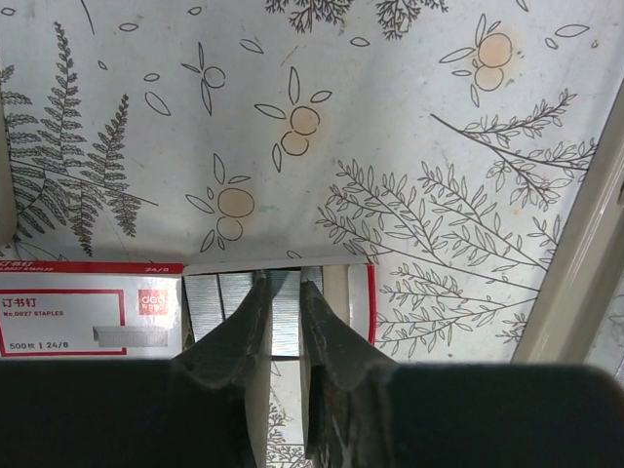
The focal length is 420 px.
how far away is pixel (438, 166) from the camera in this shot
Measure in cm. From the viewpoint of this photo, pixel (438, 166) is 14.3 cm away.
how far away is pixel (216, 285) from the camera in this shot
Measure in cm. From the viewpoint of this photo, pixel (216, 285) is 15.0 cm away.
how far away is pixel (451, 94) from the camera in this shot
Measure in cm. From the viewpoint of this photo, pixel (451, 94) is 13.4 cm away.
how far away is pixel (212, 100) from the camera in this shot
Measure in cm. From the viewpoint of this photo, pixel (212, 100) is 13.4 cm away.
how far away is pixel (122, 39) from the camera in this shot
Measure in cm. From the viewpoint of this photo, pixel (122, 39) is 12.7 cm away.
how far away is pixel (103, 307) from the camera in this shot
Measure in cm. From the viewpoint of this photo, pixel (103, 307) is 14.3 cm away.
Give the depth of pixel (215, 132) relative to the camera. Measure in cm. Pixel (215, 132) is at a depth of 13.8 cm.
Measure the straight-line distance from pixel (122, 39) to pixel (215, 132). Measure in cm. A straight line from pixel (122, 39) to pixel (215, 132) would be 3.9 cm long.
